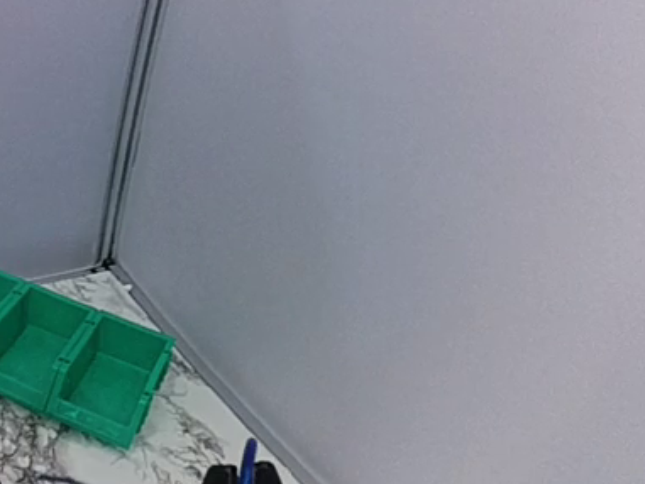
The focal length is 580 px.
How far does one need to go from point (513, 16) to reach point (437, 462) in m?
0.49

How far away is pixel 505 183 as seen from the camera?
0.56 m

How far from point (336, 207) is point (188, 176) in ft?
0.95

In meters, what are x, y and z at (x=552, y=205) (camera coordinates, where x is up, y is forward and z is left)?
(0.031, 0.527, -0.219)

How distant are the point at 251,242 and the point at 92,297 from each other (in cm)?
33.8

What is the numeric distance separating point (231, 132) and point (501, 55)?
0.41 meters

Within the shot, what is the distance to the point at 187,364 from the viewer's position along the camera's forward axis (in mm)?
892

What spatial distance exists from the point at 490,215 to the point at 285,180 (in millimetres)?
283

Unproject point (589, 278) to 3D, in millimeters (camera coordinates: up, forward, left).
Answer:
(-37, 513, -252)

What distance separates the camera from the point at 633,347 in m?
0.49

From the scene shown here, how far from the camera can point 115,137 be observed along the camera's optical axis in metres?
0.96

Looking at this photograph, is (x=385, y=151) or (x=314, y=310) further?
(x=314, y=310)

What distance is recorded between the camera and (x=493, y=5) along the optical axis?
52.8 cm

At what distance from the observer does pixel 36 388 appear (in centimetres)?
72.9

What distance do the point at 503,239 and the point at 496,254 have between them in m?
0.02

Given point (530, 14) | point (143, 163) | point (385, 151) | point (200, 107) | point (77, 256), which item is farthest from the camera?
point (77, 256)

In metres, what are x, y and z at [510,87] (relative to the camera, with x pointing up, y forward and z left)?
(0.145, 0.534, -0.185)

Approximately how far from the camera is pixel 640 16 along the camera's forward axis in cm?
43.8

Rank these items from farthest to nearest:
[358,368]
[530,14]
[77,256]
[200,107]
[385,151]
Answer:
[77,256]
[200,107]
[358,368]
[385,151]
[530,14]

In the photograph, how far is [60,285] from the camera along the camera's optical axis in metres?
0.94

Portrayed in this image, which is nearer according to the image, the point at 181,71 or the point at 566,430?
the point at 566,430

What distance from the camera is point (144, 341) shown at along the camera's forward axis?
0.81m

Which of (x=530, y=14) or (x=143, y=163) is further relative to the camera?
(x=143, y=163)
